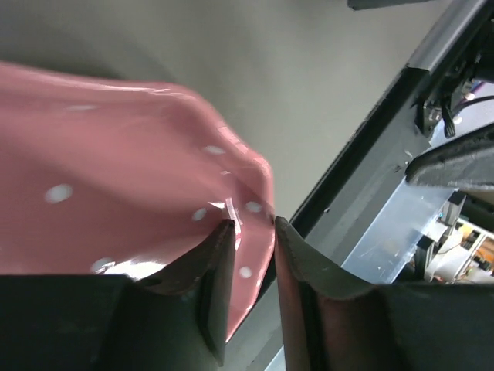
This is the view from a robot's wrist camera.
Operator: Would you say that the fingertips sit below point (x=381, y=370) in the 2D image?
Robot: no
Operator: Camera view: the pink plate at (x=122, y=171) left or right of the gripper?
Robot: left
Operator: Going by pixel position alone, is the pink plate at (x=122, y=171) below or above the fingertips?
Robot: above
